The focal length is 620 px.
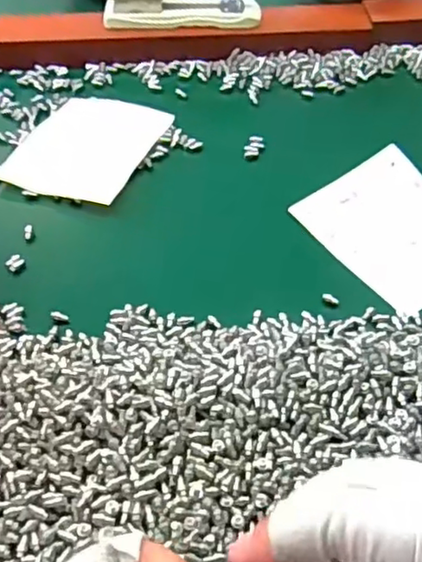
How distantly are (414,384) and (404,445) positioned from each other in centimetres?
3.6

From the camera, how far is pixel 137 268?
0.382m

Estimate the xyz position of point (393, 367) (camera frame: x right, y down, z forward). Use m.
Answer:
(0.094, 0.045, 0.315)

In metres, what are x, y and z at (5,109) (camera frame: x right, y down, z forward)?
(-0.156, -0.130, 0.494)

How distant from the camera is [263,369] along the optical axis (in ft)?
1.026

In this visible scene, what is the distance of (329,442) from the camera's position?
0.295 metres

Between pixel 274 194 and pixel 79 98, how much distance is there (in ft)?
0.613

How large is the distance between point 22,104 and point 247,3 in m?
0.201

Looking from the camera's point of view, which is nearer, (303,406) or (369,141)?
(303,406)

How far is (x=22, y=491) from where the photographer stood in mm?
281

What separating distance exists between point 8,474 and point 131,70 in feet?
1.174

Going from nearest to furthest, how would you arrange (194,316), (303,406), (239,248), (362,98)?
(303,406) < (194,316) < (239,248) < (362,98)

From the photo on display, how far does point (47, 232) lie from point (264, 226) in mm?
140

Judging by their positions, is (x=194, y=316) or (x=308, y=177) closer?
(x=194, y=316)

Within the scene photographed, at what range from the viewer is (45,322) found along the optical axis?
1.160ft

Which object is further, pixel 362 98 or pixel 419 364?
pixel 362 98

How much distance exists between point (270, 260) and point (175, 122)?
0.511 feet

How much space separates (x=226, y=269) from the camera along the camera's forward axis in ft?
1.250

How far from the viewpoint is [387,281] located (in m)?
0.368

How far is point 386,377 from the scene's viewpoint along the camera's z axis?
0.310m

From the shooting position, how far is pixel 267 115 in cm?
48.6

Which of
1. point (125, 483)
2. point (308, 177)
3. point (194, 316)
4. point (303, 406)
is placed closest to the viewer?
point (125, 483)

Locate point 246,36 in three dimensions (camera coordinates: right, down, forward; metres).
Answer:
(0.030, -0.201, 0.528)
